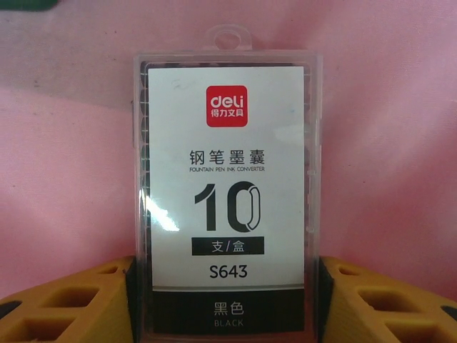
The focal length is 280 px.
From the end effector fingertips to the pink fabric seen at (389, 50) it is 9.4 centimetres.
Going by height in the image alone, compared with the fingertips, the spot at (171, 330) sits lower.
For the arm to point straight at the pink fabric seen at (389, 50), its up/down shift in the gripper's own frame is 6.6 centimetres up.
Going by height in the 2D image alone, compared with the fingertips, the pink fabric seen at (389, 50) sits higher.
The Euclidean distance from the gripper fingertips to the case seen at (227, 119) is 5.0 centimetres.
